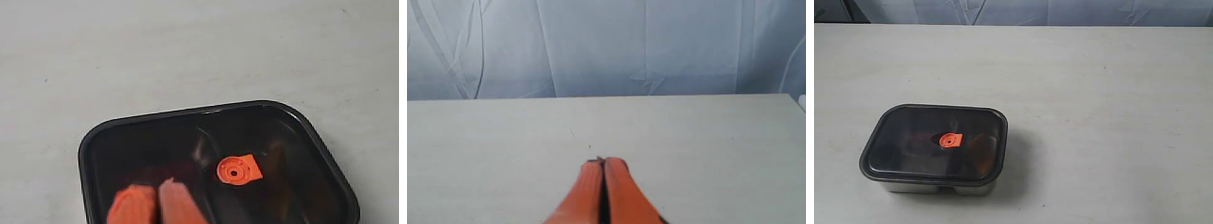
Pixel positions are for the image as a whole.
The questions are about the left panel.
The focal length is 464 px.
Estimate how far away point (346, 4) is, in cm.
71.8
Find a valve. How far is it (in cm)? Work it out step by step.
Position in the image: (238, 169)
Opposite edges: (216, 172), (258, 168)
Span in pixels = √((258 - 216)² + (172 - 168)²) = 42 px
Real span ≈ 3.6 cm
Distance from the camera = focal length · real span / span in pixels = 464 · 3.6 / 42 = 39.8 cm
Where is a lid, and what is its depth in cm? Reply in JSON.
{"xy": [295, 172], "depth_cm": 44.9}
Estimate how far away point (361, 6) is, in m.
0.717
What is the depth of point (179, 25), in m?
0.644
